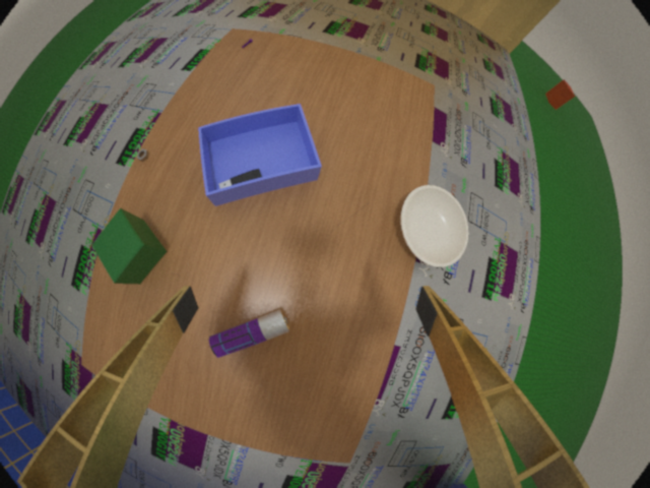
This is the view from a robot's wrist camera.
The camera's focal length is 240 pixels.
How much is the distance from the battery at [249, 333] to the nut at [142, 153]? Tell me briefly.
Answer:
~23.2 centimeters
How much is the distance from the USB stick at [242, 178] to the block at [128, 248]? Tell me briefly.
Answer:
~12.3 centimeters
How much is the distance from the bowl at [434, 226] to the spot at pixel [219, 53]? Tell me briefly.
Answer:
~37.0 centimeters
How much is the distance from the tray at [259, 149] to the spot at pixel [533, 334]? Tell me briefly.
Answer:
~176.4 centimeters
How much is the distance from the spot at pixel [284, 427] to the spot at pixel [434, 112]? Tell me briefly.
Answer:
~42.5 centimeters
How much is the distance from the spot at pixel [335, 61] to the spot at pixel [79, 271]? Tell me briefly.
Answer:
~42.6 centimeters
